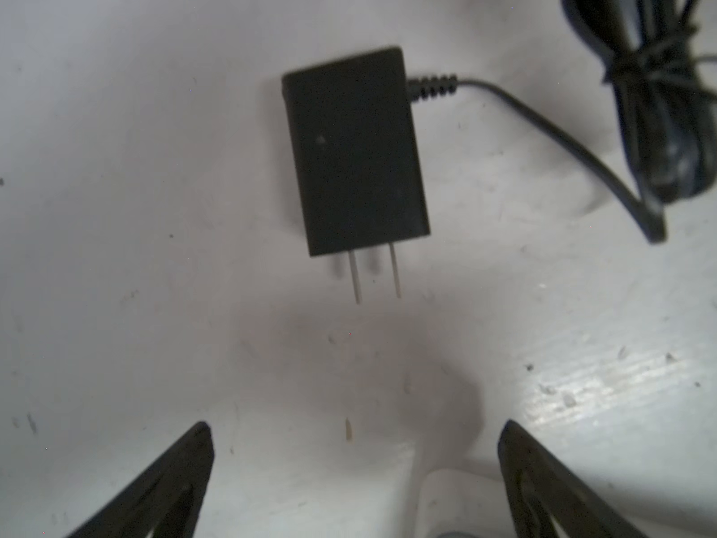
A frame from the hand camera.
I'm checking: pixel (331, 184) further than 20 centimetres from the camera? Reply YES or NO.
NO.
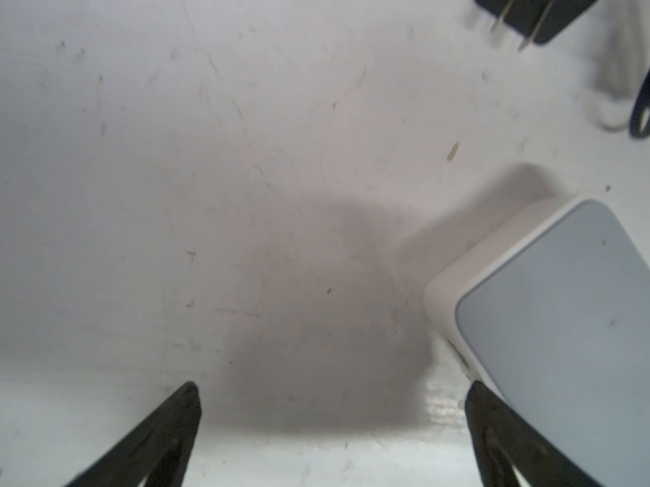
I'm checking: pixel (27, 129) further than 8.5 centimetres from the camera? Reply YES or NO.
YES.
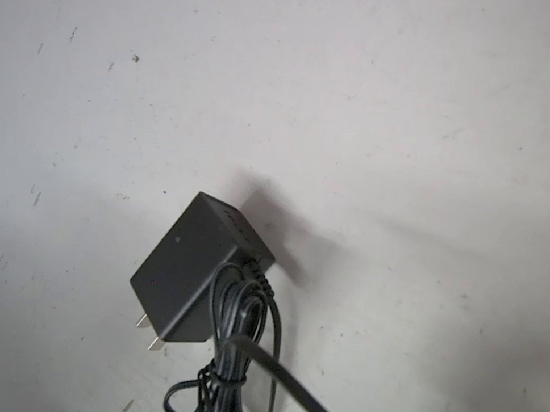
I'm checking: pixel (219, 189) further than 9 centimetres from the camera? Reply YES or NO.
YES.
